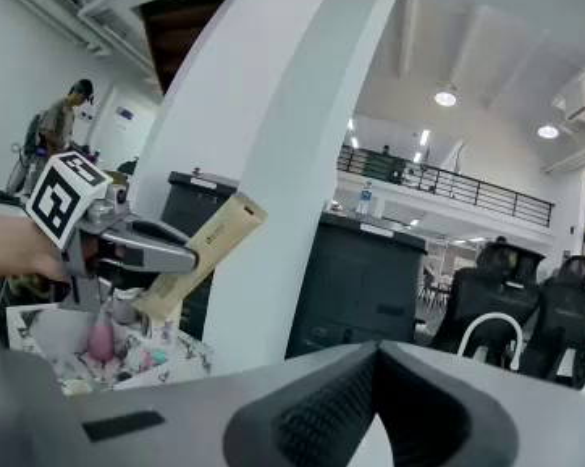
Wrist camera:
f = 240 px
dist the pack near <212, 238> to pixel <446, 112> ... 732cm
true distance pixel <521, 202> to pixel <393, 338> ... 691cm
real distance pixel <414, 207> to pixel <241, 96> ... 592cm
measured depth of the pack near <212, 238> ... 29cm
viewer distance to pixel <446, 112> ... 528cm
